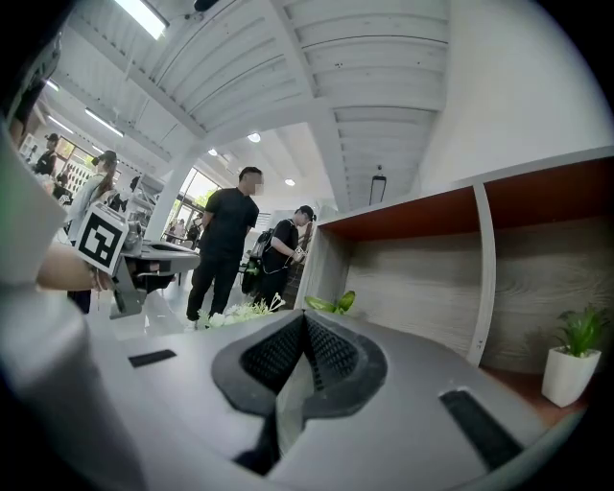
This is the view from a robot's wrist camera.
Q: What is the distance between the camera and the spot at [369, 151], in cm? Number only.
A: 168.2
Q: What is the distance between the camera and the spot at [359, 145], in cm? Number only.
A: 163.4
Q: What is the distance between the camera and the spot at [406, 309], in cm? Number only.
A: 23.2
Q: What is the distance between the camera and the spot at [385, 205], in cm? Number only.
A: 18.9
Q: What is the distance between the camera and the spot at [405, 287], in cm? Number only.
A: 24.9
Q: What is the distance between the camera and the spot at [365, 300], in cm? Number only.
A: 31.9
